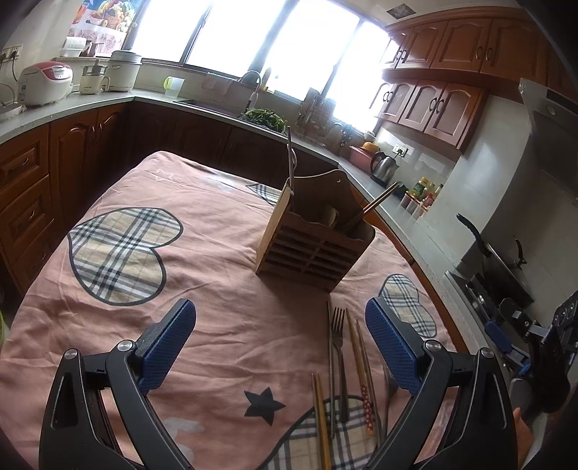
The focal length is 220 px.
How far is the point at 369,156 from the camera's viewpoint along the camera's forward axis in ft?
5.189

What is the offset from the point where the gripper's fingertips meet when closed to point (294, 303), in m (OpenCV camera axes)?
(0.025, 0.065, 0.193)

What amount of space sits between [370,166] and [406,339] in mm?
1660

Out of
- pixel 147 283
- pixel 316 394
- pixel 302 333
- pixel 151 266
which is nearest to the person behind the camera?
pixel 316 394

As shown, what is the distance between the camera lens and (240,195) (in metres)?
0.525

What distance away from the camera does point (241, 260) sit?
1.144 feet

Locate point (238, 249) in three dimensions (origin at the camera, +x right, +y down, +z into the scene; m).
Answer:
(-0.066, 0.021, 0.366)

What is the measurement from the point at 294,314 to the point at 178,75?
6.476ft

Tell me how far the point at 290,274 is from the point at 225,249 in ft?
0.366

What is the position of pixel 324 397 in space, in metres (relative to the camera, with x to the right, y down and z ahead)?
(0.055, 0.190, 0.211)

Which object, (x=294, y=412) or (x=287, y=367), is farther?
(x=287, y=367)

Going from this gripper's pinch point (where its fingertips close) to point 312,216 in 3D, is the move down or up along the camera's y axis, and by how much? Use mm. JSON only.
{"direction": "up", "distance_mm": 68}

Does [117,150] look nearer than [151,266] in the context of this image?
No

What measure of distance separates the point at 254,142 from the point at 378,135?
4.524ft

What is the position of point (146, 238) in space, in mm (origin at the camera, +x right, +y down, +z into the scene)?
(-196, 1, 292)

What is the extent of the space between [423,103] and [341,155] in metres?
0.852

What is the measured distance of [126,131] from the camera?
3.570 feet

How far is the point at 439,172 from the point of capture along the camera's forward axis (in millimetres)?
1128

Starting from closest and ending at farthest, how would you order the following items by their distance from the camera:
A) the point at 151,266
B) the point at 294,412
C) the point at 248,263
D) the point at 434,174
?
the point at 294,412 → the point at 151,266 → the point at 248,263 → the point at 434,174

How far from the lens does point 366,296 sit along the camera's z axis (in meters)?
0.413

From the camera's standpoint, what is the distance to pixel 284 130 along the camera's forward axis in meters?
1.455

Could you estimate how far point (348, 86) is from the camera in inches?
66.45

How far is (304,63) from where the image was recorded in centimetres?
154.7

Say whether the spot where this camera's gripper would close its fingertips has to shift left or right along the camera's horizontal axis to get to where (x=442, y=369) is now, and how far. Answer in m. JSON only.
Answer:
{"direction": "right", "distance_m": 0.057}

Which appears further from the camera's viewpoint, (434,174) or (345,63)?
(345,63)

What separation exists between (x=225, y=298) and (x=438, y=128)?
4.351 ft

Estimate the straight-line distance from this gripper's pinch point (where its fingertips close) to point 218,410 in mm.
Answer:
144
